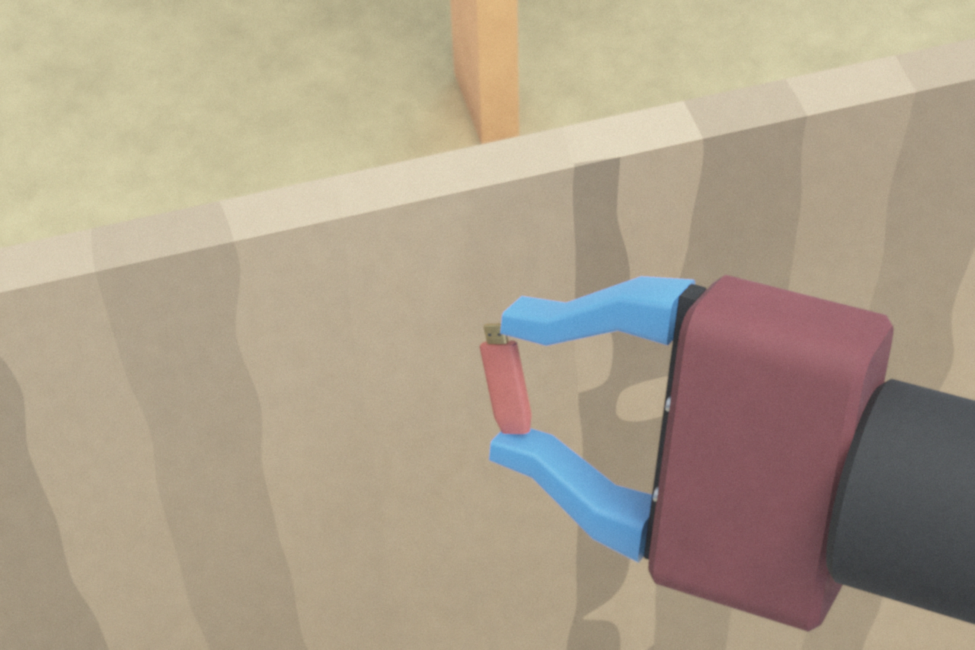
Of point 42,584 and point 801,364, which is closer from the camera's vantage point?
point 801,364

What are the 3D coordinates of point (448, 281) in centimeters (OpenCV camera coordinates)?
(-1.5, -1.6, 70.6)

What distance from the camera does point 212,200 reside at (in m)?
2.04

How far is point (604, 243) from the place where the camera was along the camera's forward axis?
713 mm

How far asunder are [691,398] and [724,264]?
15.0 cm

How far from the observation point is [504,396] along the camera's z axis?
0.66m

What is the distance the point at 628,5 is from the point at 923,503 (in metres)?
1.69

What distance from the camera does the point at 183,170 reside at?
206.6cm

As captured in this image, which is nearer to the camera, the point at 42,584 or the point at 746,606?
the point at 746,606

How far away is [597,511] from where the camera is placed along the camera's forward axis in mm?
650

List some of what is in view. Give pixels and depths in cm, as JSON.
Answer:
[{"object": "plug", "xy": [505, 381], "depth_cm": 65.5}]

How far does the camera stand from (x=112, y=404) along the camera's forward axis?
27.88 inches

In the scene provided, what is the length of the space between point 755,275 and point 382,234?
16.4cm

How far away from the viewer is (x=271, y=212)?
2.183 feet

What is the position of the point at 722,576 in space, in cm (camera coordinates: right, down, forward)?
(7.7, 8.3, 62.4)

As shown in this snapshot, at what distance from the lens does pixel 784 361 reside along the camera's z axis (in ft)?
1.92

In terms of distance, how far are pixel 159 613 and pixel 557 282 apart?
0.24 m
